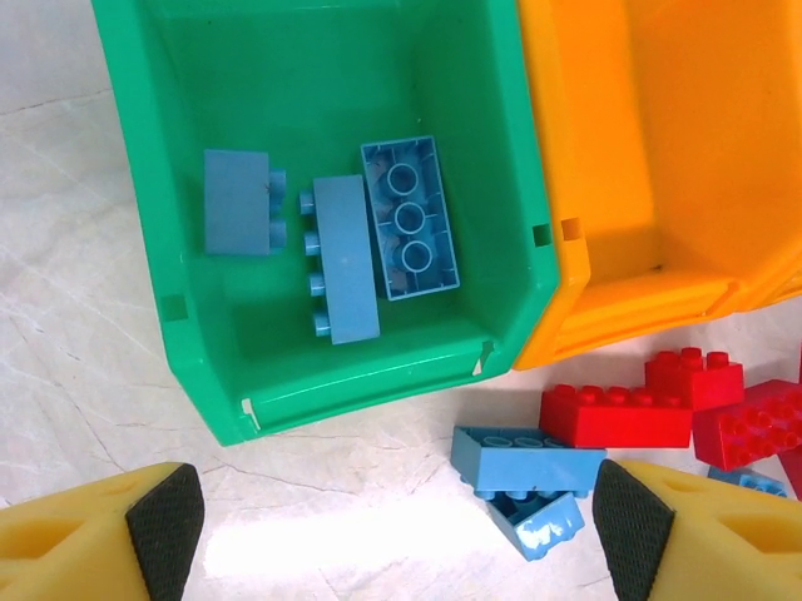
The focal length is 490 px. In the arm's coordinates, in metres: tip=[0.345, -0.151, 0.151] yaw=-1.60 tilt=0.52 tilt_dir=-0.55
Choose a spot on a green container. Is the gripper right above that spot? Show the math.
Green container: at (351, 376)
Going straight down, the gripper lands at: (328, 397)
Gap right in the image ~ 0.008 m
Gap up in the image ~ 0.008 m
Image right, in the arm's axes = (cos(yaw), sin(yaw)) = (cos(-1.60), sin(-1.60)) = (-0.029, -1.000)
Image up, in the arm's axes = (-sin(yaw), cos(yaw)) = (1.000, -0.029)
Move = gap right * image right + gap up * image up = 0.008 * (-0.029, -1.000) + 0.008 * (1.000, -0.029) = (0.008, -0.008) m
Goal = tip + move = (0.345, -0.151) + (0.008, -0.008) = (0.353, -0.159) m
Length of the move = sqrt(0.008**2 + (-0.008)**2) = 0.011 m
Lined up (within 0.02 m)? 0.011 < 0.02, so yes
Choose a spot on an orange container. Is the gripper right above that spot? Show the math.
Orange container: at (627, 150)
Going straight down, the gripper lands at: (328, 397)
Gap right in the image ~ 0.158 m
Gap up in the image ~ 0.111 m
Image right, in the arm's axes = (cos(yaw), sin(yaw)) = (cos(-1.60), sin(-1.60)) = (-0.029, -1.000)
Image up, in the arm's axes = (-sin(yaw), cos(yaw)) = (1.000, -0.029)
Move = gap right * image right + gap up * image up = 0.158 * (-0.029, -1.000) + 0.111 * (1.000, -0.029) = (0.106, -0.161) m
Goal = tip + move = (0.345, -0.151) + (0.106, -0.161) = (0.451, -0.312) m
Length of the move = sqrt(0.106**2 + (-0.161)**2) = 0.193 m
Lined up (within 0.02 m)? 0.193 >= 0.02, so no
